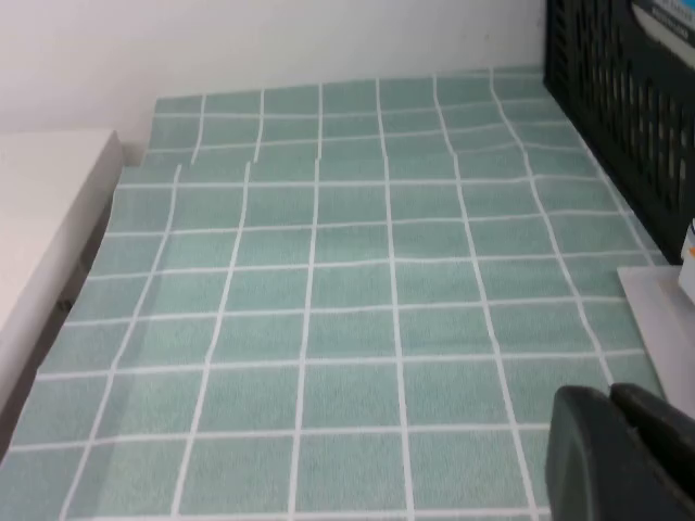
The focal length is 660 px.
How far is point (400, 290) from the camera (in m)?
0.375
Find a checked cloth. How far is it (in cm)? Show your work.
Position in the image: (348, 305)
Opposite edges: (80, 294), (622, 294)
Apparent size = 622 - 80 = 542 px
Real size ≈ 30.7 cm
Depth = focal length · real size / apparent size = 660 · 30.7 / 542 = 37.4 cm
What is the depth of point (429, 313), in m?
0.359
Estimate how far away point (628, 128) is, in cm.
41.0
